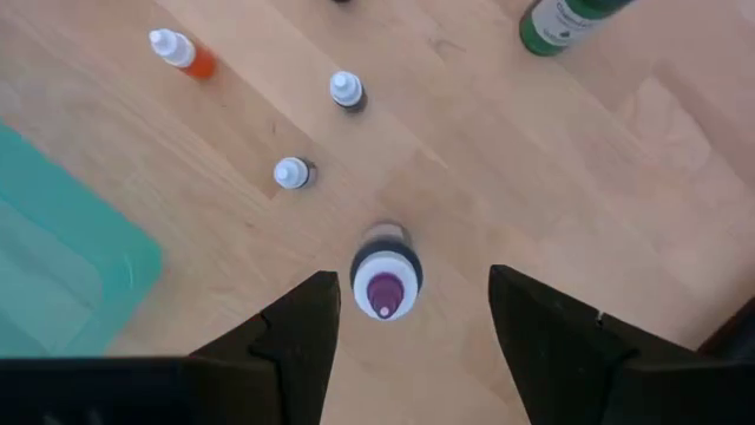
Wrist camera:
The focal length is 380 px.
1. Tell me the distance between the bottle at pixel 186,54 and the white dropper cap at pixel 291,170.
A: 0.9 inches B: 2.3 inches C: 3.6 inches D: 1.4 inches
C
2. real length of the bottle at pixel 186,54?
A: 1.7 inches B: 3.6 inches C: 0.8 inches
A
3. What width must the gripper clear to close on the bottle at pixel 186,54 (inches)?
0.7 inches
